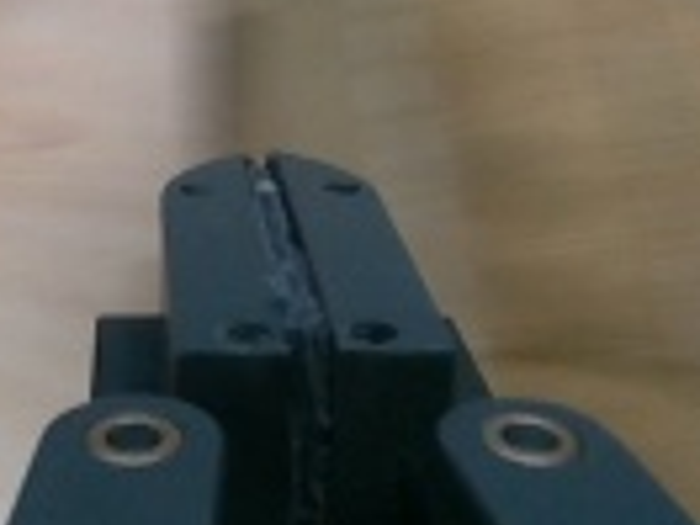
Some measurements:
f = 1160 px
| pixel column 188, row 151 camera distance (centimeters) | 29.4 |
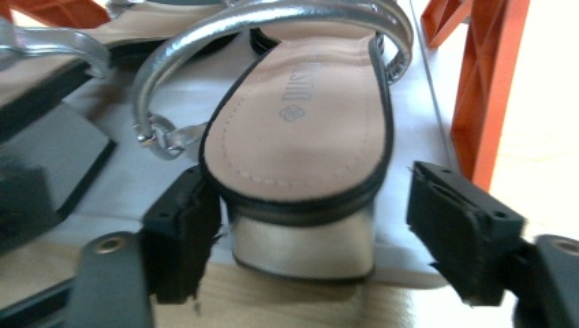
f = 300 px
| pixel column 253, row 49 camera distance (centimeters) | 20.2 |
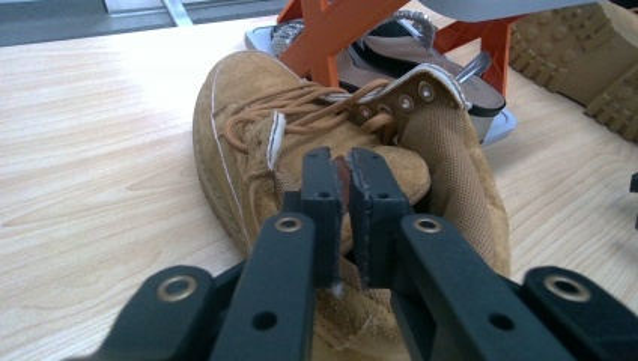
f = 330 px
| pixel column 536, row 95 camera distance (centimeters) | 44.2 |
